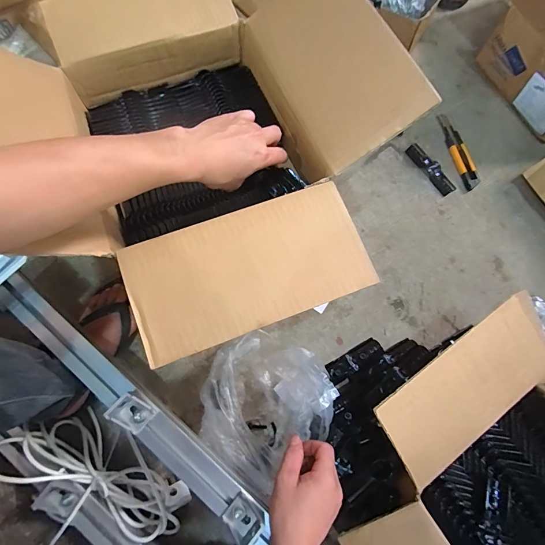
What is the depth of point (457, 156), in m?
0.735
